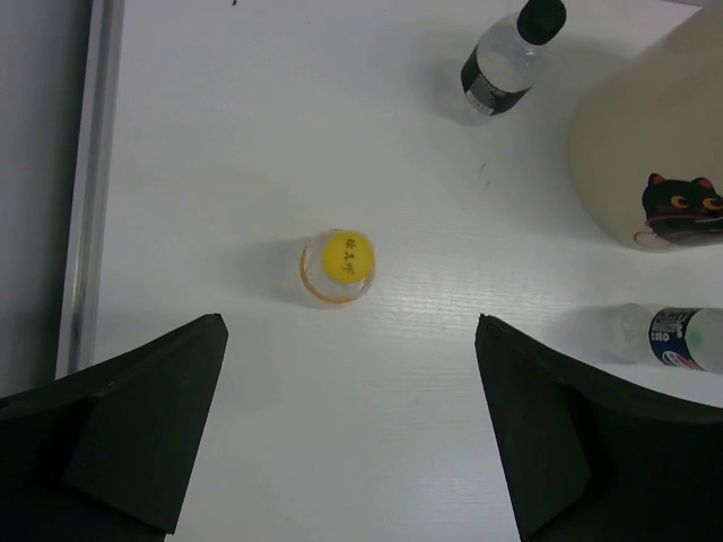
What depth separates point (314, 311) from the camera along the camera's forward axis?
406 millimetres

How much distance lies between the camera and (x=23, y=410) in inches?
2.80

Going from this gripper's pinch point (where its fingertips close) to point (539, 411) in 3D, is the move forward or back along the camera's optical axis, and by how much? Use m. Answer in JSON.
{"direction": "back", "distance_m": 0.052}

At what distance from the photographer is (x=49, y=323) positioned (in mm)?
397

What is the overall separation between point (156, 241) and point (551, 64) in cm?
43.6

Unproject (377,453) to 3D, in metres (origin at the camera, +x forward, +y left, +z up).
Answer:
(0.406, -0.011, -0.167)

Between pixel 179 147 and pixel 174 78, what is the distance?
2.56 inches

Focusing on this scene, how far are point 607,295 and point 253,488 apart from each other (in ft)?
1.290

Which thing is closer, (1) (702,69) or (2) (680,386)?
(1) (702,69)

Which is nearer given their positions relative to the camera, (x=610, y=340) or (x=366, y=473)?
(x=366, y=473)

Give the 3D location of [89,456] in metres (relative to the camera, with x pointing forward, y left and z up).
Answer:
(0.078, 0.049, -0.033)

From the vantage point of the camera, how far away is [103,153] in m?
0.389

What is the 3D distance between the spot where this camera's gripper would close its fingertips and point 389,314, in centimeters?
27.1

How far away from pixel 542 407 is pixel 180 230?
14.40 inches

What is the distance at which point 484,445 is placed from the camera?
1.388 ft

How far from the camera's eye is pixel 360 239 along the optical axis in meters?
0.275

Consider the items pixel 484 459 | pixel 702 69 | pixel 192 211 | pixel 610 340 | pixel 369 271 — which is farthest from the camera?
pixel 610 340

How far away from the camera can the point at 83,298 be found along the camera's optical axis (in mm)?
382

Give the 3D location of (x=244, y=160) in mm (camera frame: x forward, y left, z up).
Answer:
(406, 111, 102)

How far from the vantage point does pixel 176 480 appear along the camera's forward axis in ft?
0.374

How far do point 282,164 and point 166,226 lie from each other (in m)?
0.118

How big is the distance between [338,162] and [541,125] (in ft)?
0.718

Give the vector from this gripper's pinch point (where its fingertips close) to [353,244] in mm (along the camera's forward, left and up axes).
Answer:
(123, 1, 35)

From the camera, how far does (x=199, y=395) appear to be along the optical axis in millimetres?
130

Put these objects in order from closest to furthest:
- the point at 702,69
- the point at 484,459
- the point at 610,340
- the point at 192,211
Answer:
the point at 702,69 → the point at 192,211 → the point at 484,459 → the point at 610,340

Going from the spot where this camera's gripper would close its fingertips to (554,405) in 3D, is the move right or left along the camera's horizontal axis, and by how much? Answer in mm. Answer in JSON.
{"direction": "right", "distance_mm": 45}

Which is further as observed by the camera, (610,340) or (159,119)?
(610,340)
